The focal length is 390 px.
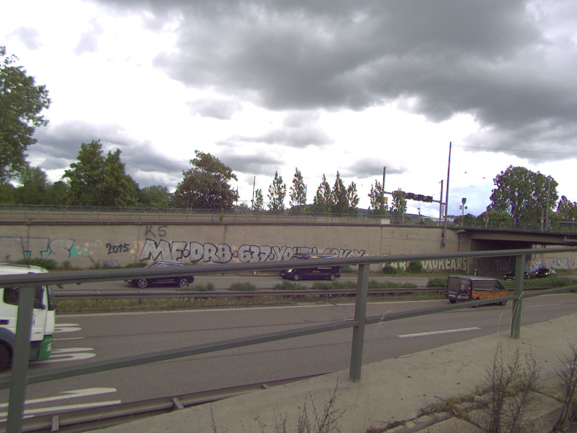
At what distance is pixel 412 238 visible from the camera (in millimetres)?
53625

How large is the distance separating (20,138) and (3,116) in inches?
91.3

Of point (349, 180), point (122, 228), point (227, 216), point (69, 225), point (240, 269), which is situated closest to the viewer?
point (69, 225)

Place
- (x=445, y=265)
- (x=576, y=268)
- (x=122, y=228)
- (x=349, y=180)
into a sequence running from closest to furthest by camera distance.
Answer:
(x=122, y=228) < (x=445, y=265) < (x=349, y=180) < (x=576, y=268)

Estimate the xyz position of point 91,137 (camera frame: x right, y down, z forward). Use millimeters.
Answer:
(-20783, -7958, 39398)

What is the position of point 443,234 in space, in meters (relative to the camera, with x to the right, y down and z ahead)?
(22.47, 2.53, 57.86)

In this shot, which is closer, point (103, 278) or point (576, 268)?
point (103, 278)

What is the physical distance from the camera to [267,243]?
130ft

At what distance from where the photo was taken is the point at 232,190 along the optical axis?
48.0 meters

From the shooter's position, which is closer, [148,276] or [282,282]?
[282,282]

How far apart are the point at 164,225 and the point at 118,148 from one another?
505 inches

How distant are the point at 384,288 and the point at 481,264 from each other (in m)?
42.1

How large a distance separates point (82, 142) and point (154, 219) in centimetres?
1344

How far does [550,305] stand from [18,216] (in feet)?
143

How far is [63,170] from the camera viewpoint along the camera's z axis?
3830cm

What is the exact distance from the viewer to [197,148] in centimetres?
4526

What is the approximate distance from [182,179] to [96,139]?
32.4 ft

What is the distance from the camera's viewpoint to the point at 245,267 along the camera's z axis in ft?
124

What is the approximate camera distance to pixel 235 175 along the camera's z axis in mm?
48220

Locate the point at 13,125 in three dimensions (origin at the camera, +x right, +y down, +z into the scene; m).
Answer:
(-26.68, -8.49, 35.79)

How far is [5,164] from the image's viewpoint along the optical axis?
40.7m

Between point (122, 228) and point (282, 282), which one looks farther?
point (122, 228)

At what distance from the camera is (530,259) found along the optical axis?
76.4 m
